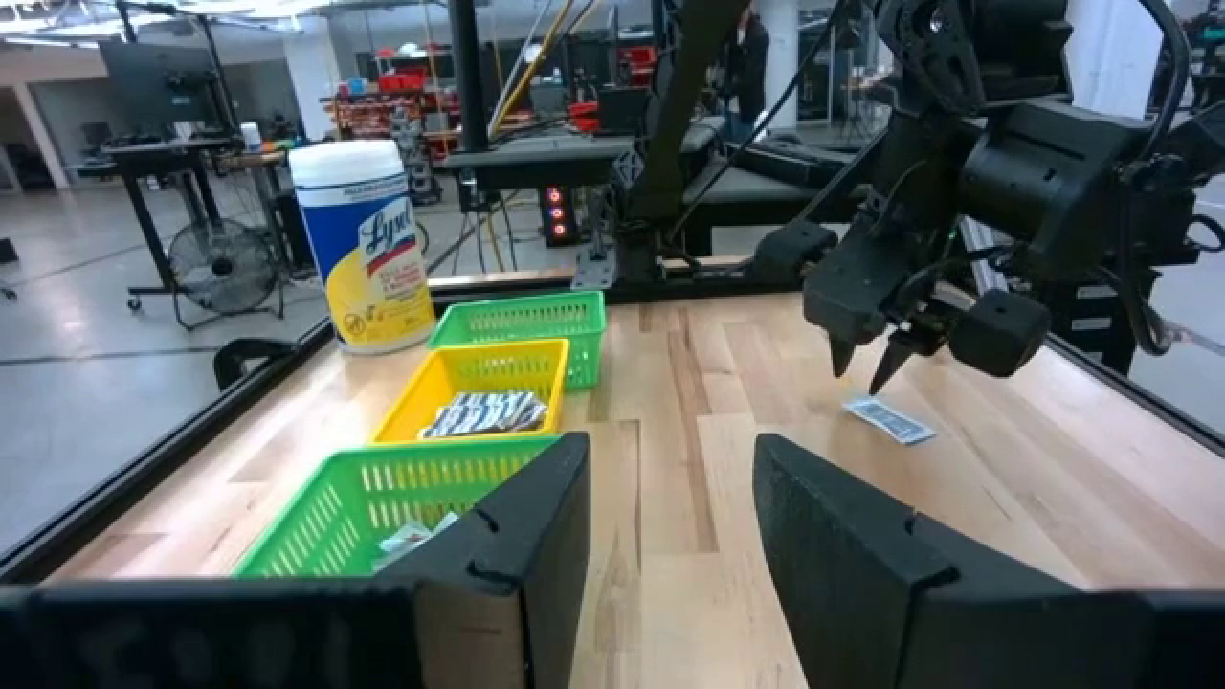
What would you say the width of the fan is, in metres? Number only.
0.55
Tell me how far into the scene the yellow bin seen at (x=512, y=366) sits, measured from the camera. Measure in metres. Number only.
0.57
